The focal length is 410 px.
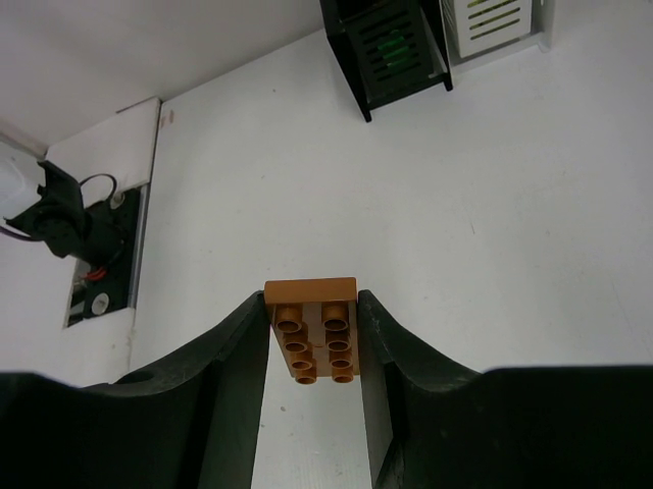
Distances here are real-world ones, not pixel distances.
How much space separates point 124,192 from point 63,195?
0.155m

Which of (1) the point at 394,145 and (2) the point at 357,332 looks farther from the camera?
(1) the point at 394,145

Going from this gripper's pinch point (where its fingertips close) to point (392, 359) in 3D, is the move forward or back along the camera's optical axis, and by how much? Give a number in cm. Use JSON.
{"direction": "back", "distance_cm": 6.5}

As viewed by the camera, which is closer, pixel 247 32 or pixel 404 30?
pixel 404 30

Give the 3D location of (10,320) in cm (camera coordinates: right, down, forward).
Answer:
(-48.8, 11.2, 61.2)

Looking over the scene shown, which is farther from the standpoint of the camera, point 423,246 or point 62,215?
point 62,215

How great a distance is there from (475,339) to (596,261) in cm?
12.0

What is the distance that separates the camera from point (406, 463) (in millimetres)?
65

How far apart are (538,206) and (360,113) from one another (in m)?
0.243

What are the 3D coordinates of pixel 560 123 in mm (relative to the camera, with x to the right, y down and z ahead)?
(232, -124, 399)

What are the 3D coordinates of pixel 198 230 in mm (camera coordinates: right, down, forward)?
(-173, -22, 536)

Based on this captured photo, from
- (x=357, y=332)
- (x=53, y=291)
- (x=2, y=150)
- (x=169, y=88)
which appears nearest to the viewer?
(x=357, y=332)

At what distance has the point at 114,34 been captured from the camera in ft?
1.949

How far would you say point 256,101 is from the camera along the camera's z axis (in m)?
0.598

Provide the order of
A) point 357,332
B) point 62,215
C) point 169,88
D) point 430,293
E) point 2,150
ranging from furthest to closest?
point 169,88
point 62,215
point 2,150
point 430,293
point 357,332

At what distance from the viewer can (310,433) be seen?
37.1 centimetres

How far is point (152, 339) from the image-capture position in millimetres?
490

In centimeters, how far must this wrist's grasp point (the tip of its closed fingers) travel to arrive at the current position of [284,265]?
31.3

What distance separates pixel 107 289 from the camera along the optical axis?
54.5 centimetres

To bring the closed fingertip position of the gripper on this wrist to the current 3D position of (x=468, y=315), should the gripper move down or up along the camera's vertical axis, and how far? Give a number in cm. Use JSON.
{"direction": "down", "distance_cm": 4.2}

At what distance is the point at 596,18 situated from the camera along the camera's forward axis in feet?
1.419

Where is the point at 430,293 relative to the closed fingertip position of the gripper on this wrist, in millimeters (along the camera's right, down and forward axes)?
(101, 25, 231)

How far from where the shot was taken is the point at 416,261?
15.71 inches

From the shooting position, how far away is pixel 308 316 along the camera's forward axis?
0.142 meters

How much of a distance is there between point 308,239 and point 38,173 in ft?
1.024

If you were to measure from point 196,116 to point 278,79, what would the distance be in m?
0.148

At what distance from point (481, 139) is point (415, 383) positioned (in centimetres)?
41.4
